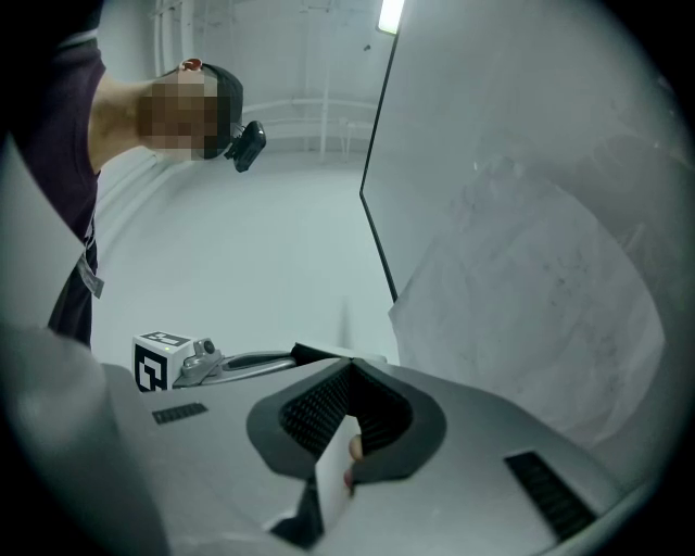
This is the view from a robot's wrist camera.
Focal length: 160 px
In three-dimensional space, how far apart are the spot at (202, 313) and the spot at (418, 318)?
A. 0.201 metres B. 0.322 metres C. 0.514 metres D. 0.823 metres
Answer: D.
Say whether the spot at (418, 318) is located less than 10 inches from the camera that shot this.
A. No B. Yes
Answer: B.
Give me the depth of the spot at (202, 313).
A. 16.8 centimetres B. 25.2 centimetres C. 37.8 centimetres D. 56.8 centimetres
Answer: D.
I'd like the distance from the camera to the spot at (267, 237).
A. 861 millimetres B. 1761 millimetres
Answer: A.
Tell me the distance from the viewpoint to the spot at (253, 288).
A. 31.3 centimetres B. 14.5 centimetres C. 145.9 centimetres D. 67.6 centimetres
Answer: D.
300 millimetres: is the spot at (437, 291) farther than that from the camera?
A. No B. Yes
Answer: A.
